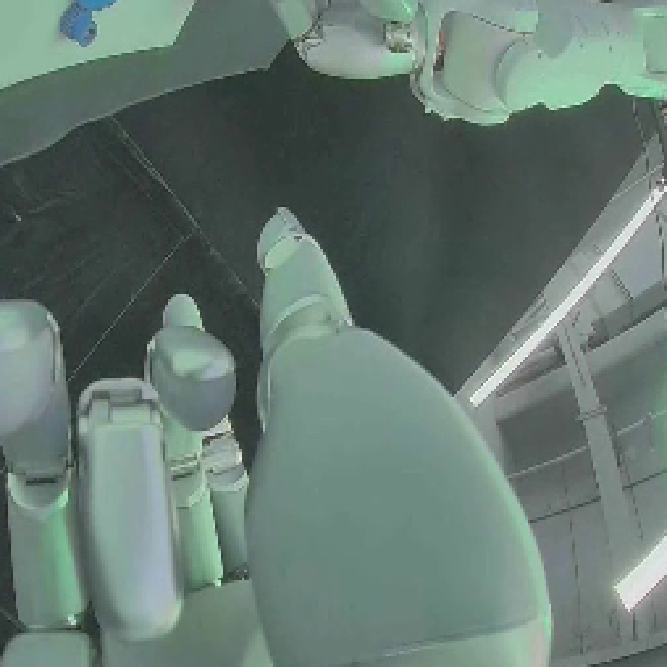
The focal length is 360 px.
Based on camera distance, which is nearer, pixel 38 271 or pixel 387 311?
pixel 38 271

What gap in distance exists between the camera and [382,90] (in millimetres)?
745

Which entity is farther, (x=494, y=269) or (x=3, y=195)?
(x=494, y=269)

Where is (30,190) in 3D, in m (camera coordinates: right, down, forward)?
(-0.621, -0.257, 0.549)

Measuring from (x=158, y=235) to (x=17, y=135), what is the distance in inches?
26.17

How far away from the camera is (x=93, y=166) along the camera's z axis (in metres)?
0.677

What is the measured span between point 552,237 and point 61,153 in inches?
50.64

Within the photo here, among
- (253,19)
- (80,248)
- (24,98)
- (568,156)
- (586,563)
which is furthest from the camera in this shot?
(586,563)

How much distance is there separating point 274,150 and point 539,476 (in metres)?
2.594

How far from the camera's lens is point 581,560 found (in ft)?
5.983

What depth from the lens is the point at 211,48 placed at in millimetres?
413

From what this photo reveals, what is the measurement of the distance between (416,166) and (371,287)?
307mm

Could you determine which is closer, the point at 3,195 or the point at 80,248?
the point at 3,195

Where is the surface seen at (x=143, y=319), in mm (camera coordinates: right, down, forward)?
(-448, -32, 763)

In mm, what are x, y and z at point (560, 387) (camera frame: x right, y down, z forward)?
(1761, 301, 2454)

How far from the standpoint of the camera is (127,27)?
0.759 feet

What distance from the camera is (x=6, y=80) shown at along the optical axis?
14.9cm

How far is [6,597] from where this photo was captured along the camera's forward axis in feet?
1.352

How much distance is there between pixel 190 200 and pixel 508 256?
892 millimetres

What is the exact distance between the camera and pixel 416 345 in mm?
1148

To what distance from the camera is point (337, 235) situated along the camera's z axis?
0.940 meters

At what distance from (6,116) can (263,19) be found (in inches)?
16.97

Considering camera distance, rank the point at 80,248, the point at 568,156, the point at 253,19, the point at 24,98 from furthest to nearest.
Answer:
the point at 568,156 > the point at 80,248 > the point at 253,19 > the point at 24,98
